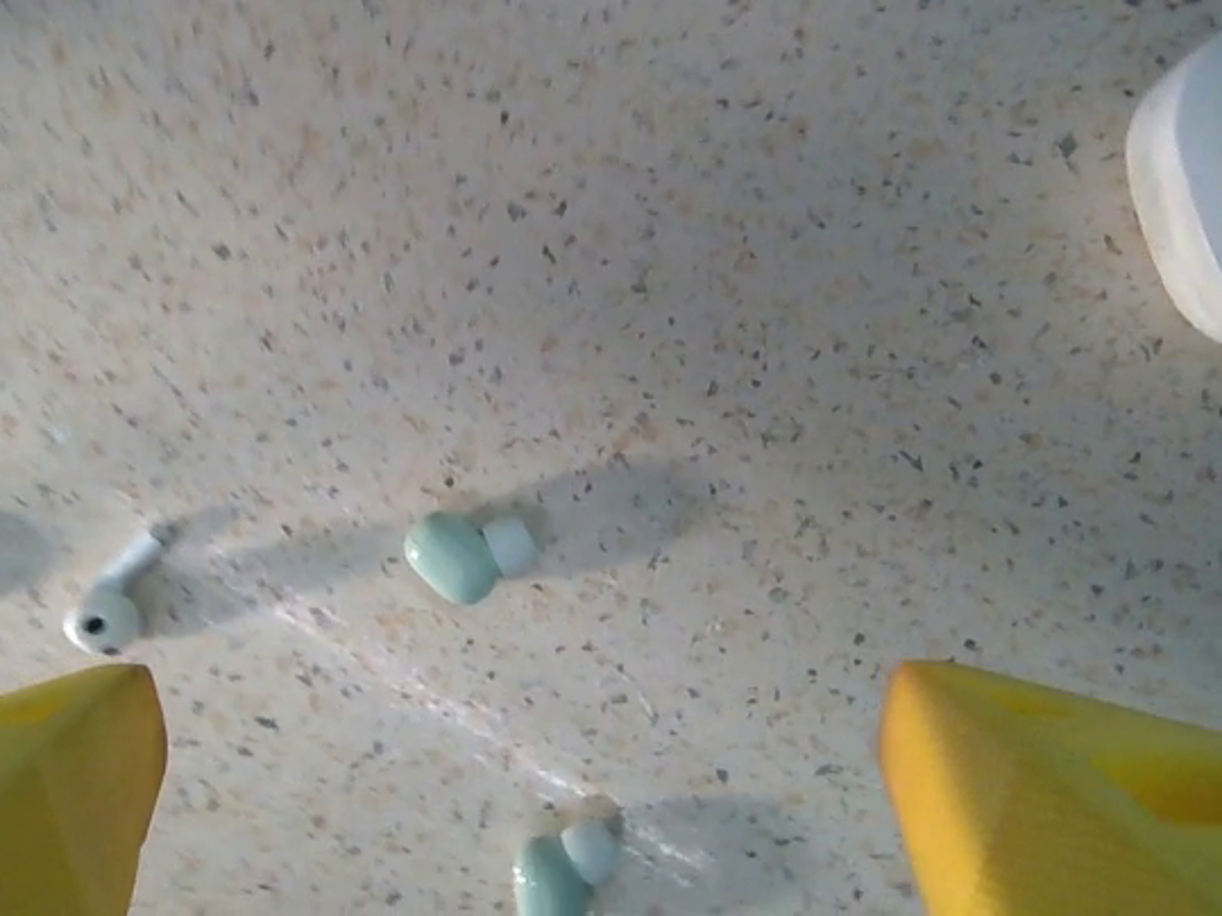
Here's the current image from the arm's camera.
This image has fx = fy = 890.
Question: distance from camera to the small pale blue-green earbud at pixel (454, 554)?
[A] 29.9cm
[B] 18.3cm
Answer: B

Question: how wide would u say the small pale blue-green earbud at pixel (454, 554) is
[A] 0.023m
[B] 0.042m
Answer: A

